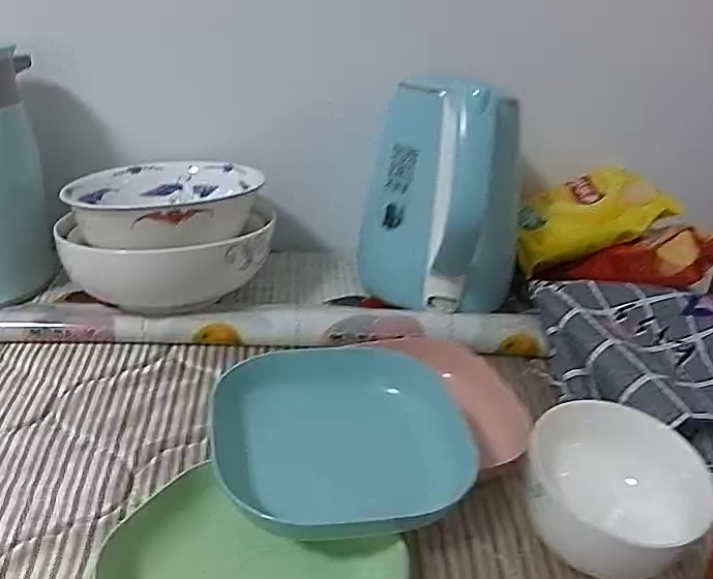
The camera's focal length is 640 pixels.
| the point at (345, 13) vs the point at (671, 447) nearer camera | The point at (671, 447). |
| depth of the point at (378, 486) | 32.9 centimeters. |
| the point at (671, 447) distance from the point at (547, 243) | 26.7 centimeters. |
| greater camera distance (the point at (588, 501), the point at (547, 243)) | The point at (547, 243). |
